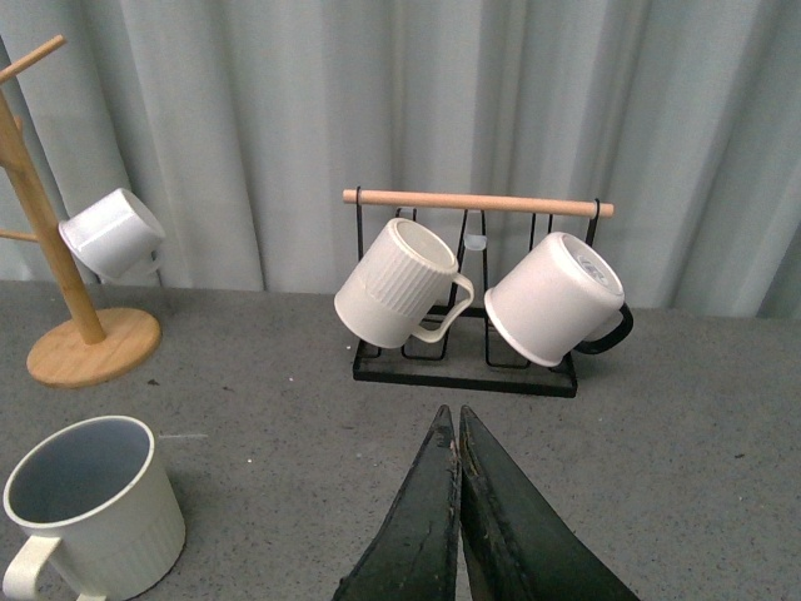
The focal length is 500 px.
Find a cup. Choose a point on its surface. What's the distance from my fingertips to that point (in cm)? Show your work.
Where the fingertips would meet: pixel (440, 418), depth ≈ 10.0 cm
Cup: pixel (407, 269), depth ≈ 42.3 cm
Forward = object depth - fingertip depth = 42.3 - 10.0 = 32.3 cm
Right of the fingertips ≈ -0.3 cm
Down from the fingertips ≈ -5.4 cm
Straight-line distance = sqrt(forward^2 + right^2 + down^2) = sqrt(32.3^2 + (-0.3)^2 + (-5.4)^2) = 32.7 cm
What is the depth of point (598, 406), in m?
0.482
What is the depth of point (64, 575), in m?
0.298
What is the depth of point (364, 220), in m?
0.502
